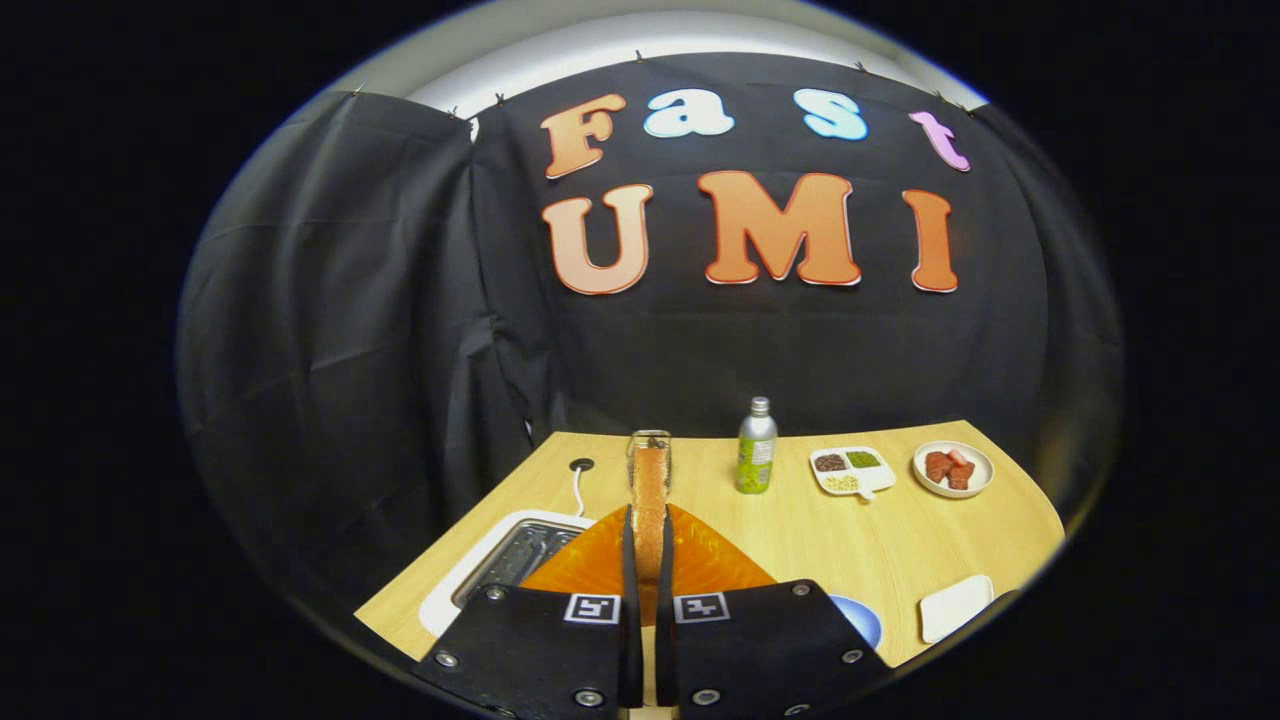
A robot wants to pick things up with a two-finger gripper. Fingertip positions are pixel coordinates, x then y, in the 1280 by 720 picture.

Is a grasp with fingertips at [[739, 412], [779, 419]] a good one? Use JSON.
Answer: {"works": true}

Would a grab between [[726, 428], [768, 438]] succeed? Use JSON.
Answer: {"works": false, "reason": "misses"}

